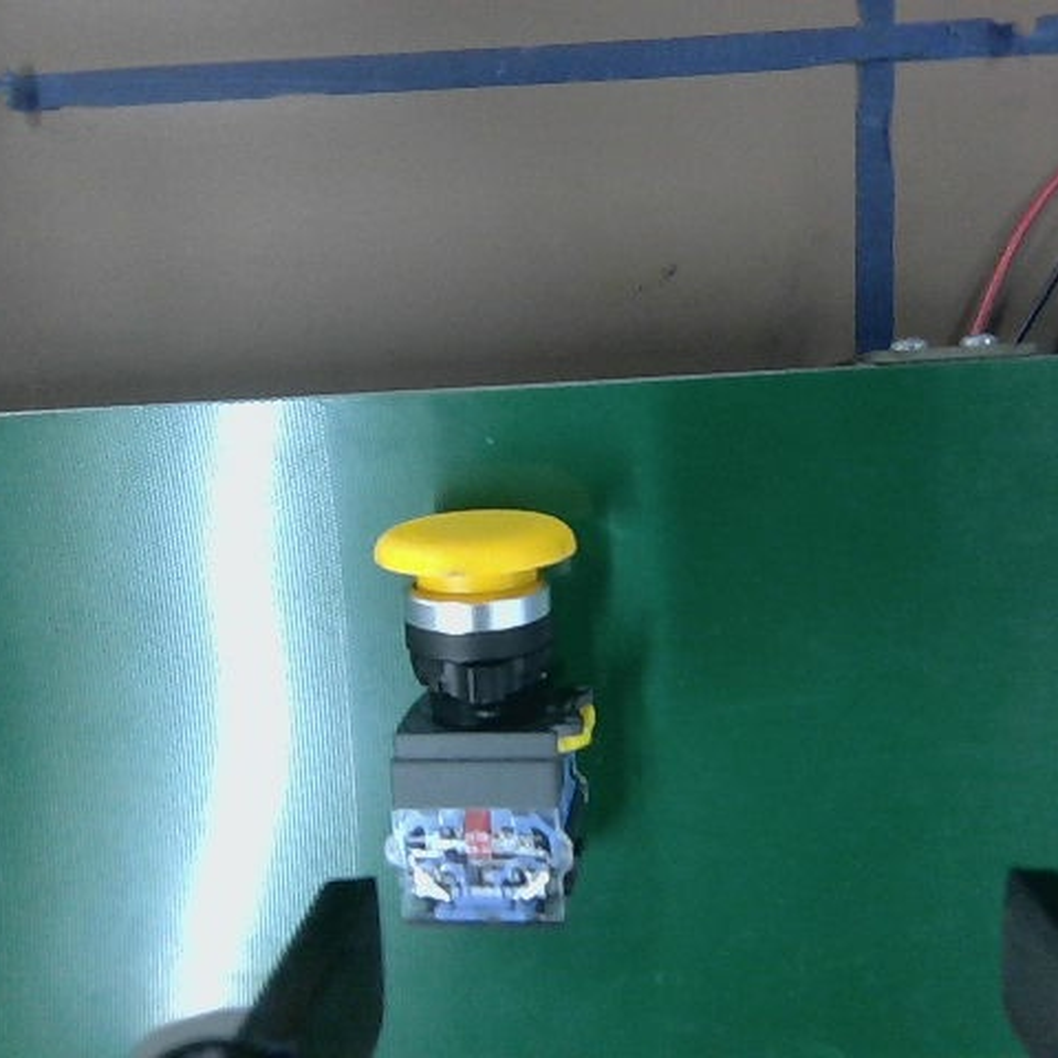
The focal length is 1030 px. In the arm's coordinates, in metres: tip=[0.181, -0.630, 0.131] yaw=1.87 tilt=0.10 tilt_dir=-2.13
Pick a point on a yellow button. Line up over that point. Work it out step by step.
Yellow button: at (461, 552)
Spot straight below the gripper: (685, 782)
Error right in the image ≈ -0.042 m
Error up in the image ≈ 0.053 m
Image right, in the arm's axes = (cos(yaw), sin(yaw)) = (cos(1.87), sin(1.87)) = (-0.295, 0.956)
Image up, in the arm's axes = (-sin(yaw), cos(yaw)) = (-0.956, -0.295)
Move = error right × image right + error up × image up = -0.042 × (-0.295, 0.956) + 0.053 × (-0.956, -0.295) = (-0.038, -0.056) m
Target = tip + move = (0.181, -0.630) + (-0.038, -0.056) = (0.143, -0.686) m
Length of the move = √((-0.038)² + (-0.056)²) = 0.068 m
Lined up already (within 0.02 m)? 0.068 ≥ 0.02, so no
